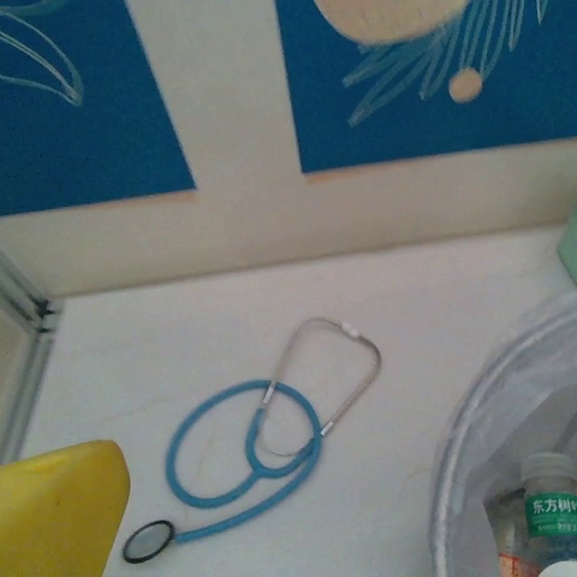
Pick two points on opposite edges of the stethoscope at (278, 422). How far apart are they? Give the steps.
Real size ≈ 31.8 cm
Edges: (122, 548), (375, 345)
Apparent size = √((375 - 122)² + (548 - 345)²) = 324 px
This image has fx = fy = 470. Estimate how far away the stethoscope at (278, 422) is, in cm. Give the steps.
Depth = focal length · real size / apparent size = 470 · 31.8 / 324 = 46.1 cm
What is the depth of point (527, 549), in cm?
34.7
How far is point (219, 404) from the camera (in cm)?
51.9
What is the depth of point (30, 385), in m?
0.562
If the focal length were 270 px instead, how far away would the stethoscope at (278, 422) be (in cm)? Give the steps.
Depth = focal length · real size / apparent size = 270 · 31.8 / 324 = 26.5 cm
